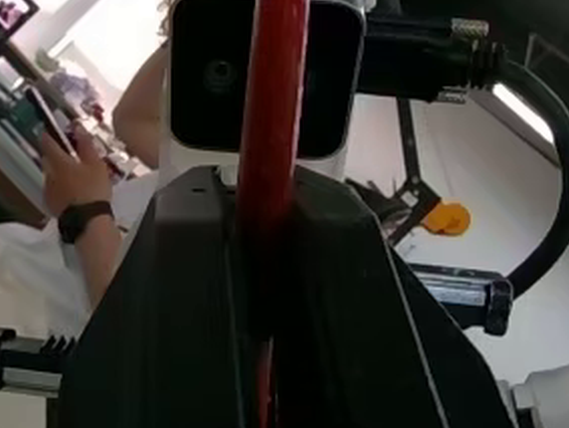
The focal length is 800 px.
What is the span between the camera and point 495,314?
0.190 metres

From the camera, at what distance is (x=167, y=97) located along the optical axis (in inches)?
7.27

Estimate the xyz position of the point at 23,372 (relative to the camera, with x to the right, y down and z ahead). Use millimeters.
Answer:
(-65, 40, 194)

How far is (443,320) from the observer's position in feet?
0.233

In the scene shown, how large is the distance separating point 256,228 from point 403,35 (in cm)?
11.0

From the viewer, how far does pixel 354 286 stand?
0.071m

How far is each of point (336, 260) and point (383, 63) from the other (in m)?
0.114

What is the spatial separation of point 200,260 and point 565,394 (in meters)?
0.325

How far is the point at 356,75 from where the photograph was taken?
0.177 meters

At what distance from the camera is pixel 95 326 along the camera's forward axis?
6.9 centimetres

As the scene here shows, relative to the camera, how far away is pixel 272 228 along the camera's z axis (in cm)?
7.7

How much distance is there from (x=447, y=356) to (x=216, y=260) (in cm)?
2.1

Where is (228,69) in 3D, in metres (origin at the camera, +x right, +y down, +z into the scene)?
(-0.013, -0.033, 0.177)

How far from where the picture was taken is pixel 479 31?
0.179 metres

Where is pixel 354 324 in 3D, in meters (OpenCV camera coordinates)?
(0.006, 0.009, 0.068)

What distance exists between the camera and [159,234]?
74 mm
